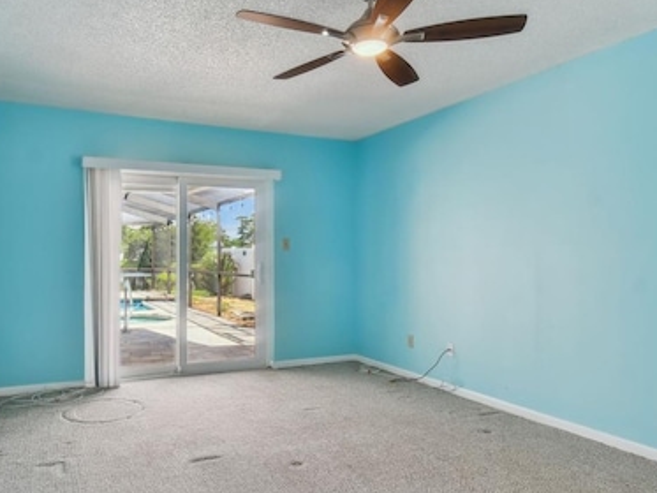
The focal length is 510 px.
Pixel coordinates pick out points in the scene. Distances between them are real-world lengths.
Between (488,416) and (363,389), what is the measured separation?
1057 mm

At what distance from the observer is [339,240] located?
228 inches

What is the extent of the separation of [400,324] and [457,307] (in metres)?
0.76

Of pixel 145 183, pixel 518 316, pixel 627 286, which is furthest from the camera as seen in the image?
pixel 145 183

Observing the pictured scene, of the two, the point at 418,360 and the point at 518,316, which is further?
the point at 418,360

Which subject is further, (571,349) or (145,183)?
(145,183)

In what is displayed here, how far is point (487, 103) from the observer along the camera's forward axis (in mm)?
4405

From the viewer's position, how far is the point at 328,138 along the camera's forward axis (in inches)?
226

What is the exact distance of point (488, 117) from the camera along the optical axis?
173 inches

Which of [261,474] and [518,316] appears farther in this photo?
[518,316]

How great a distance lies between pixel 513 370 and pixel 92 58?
380cm

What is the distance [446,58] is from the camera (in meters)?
3.64

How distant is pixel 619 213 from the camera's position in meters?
3.50

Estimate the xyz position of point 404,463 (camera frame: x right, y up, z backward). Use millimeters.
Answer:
(421, -1259, -2977)

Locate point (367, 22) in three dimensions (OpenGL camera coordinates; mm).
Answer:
(164, 1049, -2477)

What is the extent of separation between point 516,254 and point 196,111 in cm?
296

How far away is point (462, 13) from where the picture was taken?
2.96 metres

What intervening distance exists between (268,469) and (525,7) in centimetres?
289

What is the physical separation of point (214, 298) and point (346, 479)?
9.66ft

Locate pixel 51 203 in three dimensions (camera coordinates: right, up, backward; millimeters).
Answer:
(-2456, 383, -4235)

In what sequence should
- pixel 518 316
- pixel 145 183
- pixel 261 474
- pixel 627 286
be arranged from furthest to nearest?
pixel 145 183 > pixel 518 316 > pixel 627 286 > pixel 261 474

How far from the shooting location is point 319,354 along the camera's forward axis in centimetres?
562

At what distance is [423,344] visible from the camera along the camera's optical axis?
493cm
